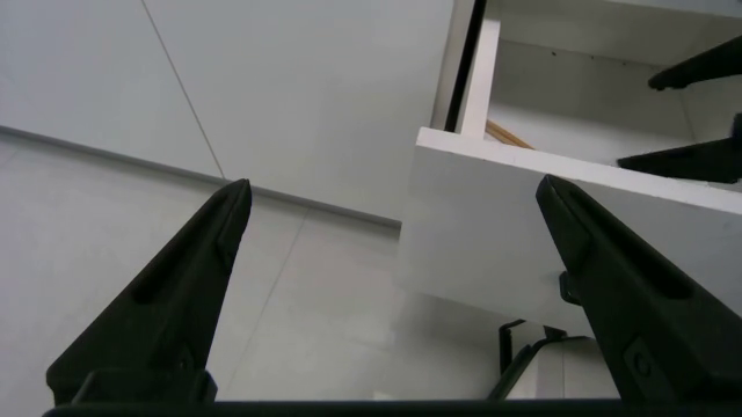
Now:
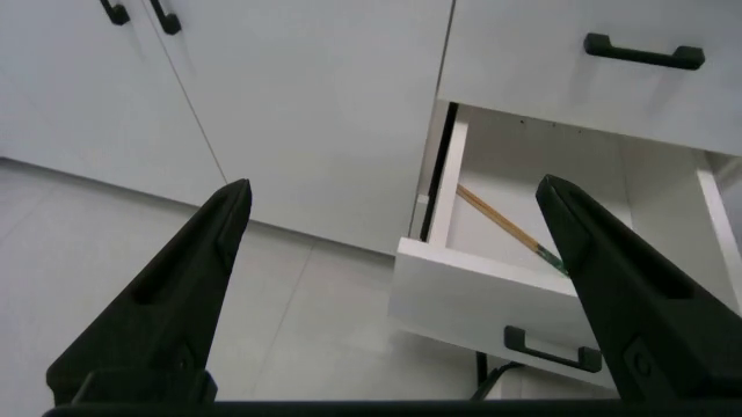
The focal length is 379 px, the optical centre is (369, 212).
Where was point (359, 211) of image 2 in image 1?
[360, 162]
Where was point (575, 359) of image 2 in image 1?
hidden
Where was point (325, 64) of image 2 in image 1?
out of view
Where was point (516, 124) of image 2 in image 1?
[547, 55]
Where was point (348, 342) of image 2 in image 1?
[346, 323]
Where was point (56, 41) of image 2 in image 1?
out of view
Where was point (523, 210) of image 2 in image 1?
[562, 146]
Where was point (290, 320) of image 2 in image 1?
[279, 298]
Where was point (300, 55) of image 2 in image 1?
out of view
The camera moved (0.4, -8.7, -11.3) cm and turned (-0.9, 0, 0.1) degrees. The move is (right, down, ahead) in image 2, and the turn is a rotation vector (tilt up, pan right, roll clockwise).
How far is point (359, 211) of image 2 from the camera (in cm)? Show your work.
Same point in image 1: (360, 162)
Lens distortion: small
Corrected for the turn = (360, 162) rotated by (0.9, 0, -0.1) degrees = (360, 156)
Shift in y = 156 - 211 = -55 px
Pixels from centre = 156 - 212 = -56 px
Depth = (focal length * move down - pixels from centre * move ahead) / shift = (379 * (-8.7) - (-56) * (-11.3)) / (-55) = (-3297.3 - 632.8) / (-55) = -3930.1 / (-55) = 71.5 cm
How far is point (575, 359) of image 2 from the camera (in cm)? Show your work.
Same point in image 1: hidden, so can't triangulate
Estimated depth ≈ 40.7 cm
